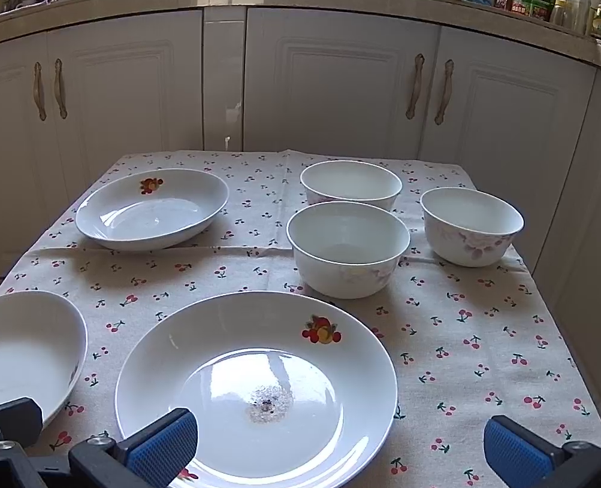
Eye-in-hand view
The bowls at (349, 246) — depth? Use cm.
42.9 cm

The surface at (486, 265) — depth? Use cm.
42.4 cm

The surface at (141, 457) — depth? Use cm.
9.4 cm

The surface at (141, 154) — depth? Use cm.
68.8 cm

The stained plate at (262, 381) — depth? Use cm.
29.6 cm

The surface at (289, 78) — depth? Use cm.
85.5 cm

